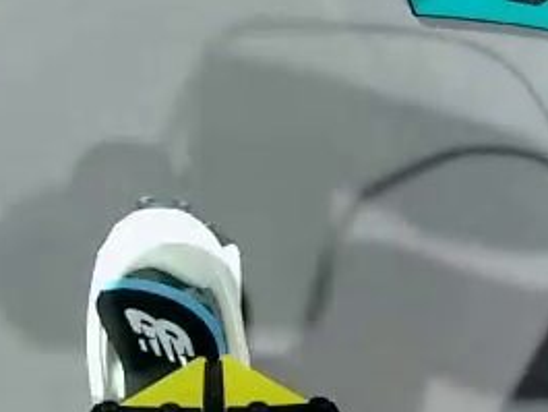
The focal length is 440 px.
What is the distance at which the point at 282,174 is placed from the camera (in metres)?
0.309

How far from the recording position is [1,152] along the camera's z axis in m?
0.269

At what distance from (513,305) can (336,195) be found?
19.4cm

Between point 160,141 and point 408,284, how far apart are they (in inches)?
8.26

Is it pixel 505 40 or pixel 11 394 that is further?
pixel 505 40

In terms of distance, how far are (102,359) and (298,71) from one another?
244 mm

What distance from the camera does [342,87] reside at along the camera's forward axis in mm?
330

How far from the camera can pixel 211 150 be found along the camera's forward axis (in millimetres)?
301

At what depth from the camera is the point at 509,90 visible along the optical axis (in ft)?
1.215

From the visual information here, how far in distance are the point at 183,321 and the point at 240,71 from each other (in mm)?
207

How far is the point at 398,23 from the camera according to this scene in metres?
0.352

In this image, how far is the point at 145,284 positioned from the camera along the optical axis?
0.164 m

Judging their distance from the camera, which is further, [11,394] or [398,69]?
[398,69]

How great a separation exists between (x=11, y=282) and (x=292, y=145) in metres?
0.222

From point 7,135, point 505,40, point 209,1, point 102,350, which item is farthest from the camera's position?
point 505,40

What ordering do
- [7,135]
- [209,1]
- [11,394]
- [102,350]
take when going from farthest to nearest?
[209,1] > [7,135] > [11,394] > [102,350]

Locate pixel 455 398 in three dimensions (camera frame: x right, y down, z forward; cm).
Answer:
(15.4, 15.6, 31.6)

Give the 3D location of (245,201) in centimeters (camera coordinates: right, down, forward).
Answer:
(-2.0, -0.3, 30.1)

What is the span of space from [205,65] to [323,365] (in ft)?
0.765

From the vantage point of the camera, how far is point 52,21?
28.9 centimetres

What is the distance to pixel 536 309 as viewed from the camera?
1.131 ft

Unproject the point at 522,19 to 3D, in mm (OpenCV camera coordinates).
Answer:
(262, -187, 372)

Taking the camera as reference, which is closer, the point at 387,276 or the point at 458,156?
the point at 387,276
